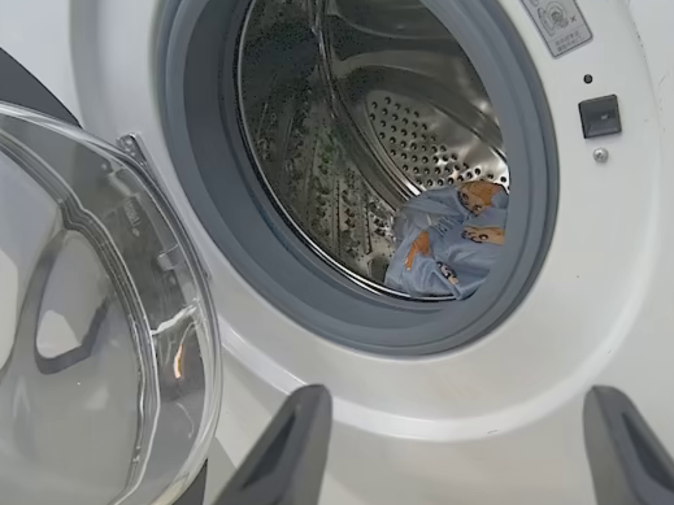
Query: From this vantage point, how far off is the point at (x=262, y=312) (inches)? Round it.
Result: approx. 22 in
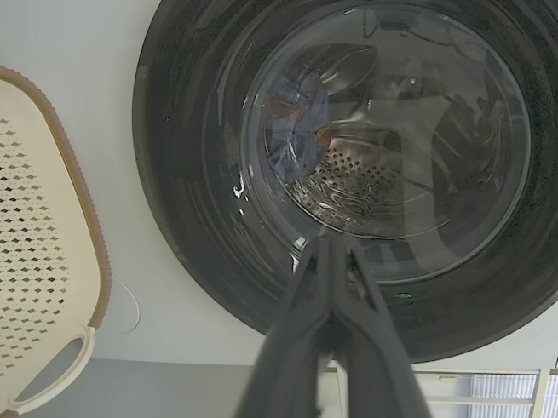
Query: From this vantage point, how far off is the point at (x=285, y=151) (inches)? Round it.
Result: approx. 17 in
